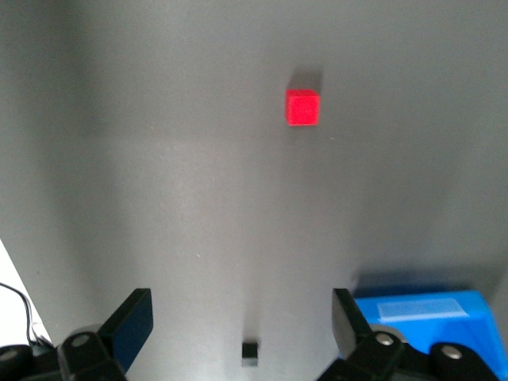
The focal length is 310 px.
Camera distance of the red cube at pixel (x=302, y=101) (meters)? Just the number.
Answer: 0.361
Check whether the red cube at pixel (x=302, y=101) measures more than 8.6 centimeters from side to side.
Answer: no
